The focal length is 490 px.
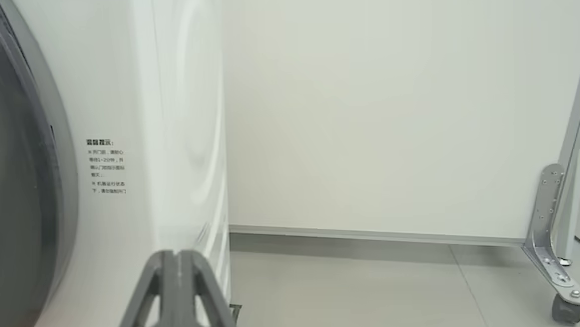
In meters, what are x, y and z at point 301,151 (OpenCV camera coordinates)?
(0.015, -0.020, 0.904)

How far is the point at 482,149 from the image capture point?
857 millimetres

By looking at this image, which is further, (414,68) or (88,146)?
(414,68)

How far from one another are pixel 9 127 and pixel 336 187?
682 millimetres

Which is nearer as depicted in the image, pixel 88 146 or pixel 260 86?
pixel 88 146

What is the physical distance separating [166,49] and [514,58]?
570mm

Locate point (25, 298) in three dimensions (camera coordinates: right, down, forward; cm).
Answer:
(-20.0, 10.2, 33.7)

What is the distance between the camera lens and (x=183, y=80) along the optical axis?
0.436 metres

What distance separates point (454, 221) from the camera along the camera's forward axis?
93.4 cm

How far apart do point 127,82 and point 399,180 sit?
0.648 metres

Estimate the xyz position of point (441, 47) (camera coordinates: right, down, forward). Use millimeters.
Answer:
(205, -162, 801)

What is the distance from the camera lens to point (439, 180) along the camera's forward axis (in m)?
0.907

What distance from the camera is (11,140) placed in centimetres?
30.2

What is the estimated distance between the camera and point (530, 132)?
0.823 meters

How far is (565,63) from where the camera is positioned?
763 mm

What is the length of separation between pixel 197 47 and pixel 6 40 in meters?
0.231

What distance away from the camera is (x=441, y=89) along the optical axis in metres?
0.830

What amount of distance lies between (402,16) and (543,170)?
301 mm

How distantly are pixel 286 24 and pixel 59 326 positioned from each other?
0.591m

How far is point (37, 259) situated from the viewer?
12.89 inches
